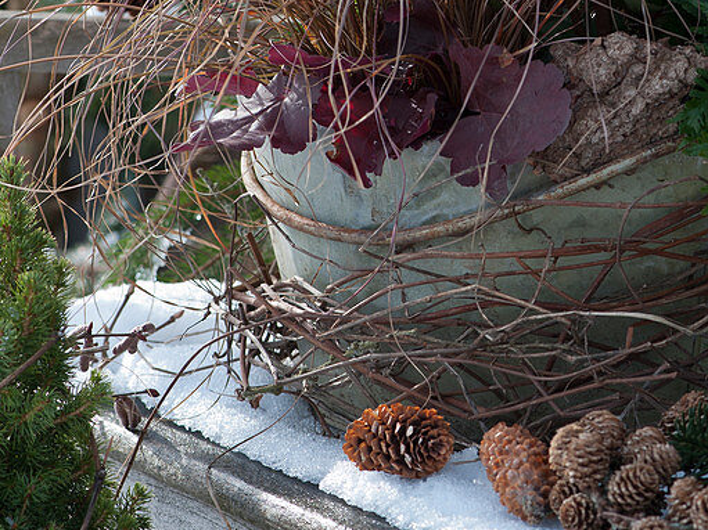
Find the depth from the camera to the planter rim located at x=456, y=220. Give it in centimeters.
128.9

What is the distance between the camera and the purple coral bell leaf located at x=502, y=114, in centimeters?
125.2

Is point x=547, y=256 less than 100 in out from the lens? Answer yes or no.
yes

